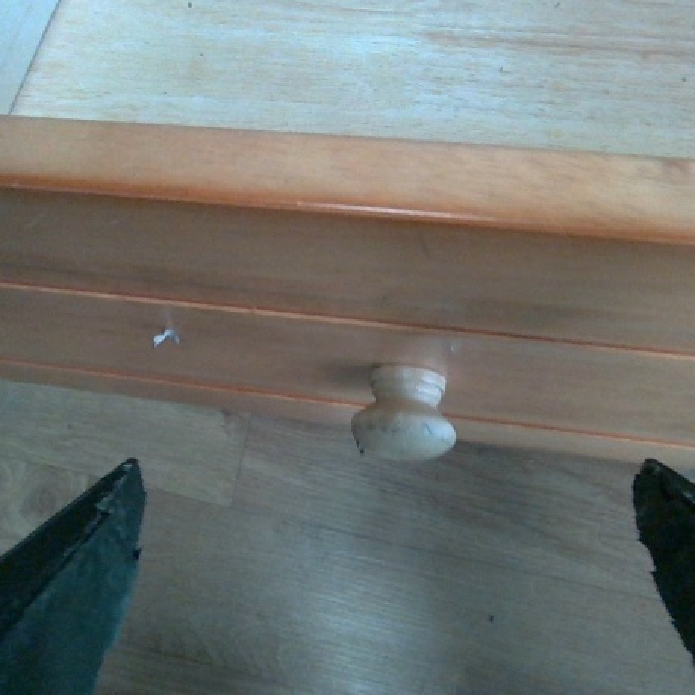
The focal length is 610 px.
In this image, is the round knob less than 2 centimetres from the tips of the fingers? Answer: no
